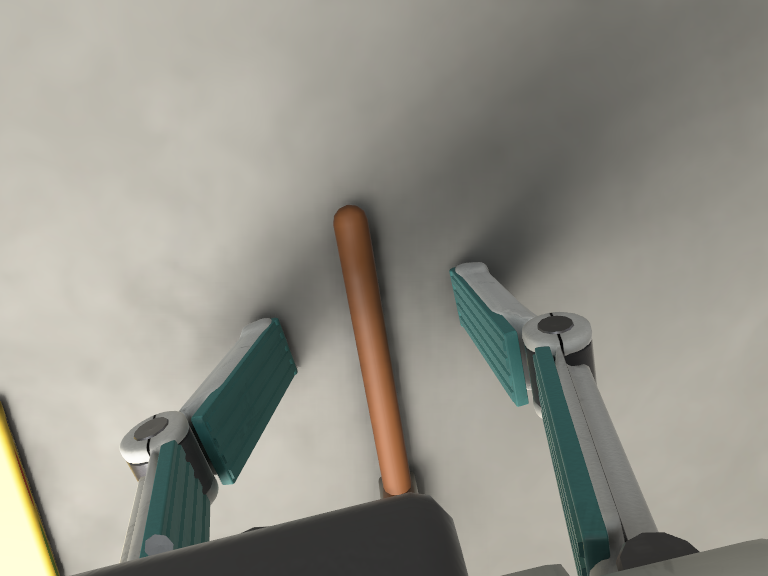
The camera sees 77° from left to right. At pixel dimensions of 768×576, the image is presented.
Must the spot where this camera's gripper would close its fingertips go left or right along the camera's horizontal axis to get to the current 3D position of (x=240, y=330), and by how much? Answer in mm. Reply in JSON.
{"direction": "left", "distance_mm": 47}

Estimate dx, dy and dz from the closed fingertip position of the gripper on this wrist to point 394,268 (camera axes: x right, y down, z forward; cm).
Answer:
(1.1, -2.6, 0.8)

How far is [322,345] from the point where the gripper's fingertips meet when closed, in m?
0.024

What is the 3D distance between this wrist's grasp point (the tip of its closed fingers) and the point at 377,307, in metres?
0.012

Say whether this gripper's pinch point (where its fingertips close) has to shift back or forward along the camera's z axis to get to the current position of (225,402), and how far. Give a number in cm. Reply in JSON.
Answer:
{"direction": "back", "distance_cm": 3.4}

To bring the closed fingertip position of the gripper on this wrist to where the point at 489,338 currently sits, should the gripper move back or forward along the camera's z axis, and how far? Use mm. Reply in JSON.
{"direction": "back", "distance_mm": 29}

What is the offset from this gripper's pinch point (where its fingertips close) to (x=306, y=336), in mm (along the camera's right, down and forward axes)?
(-23, 0, 14)

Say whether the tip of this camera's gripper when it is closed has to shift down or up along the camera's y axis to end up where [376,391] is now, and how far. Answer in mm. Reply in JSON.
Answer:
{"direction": "down", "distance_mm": 21}

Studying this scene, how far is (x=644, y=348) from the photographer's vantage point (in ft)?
0.664

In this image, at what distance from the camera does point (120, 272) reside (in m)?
0.170

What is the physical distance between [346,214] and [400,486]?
114 millimetres

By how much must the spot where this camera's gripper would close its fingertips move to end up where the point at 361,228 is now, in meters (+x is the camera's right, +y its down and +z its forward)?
(-0.001, -0.038, -0.009)

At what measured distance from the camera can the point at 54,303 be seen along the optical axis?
17.2cm

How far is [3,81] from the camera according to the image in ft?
0.481

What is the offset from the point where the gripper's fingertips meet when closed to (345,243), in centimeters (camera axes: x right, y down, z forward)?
(-0.6, -3.3, -0.8)

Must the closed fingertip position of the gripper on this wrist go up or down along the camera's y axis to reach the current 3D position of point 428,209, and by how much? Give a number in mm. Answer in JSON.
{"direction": "up", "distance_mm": 46}

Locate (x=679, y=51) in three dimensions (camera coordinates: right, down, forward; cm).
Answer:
(9.9, -7.9, 16.2)

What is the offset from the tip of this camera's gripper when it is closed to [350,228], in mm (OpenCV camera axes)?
(-4, -38, -10)
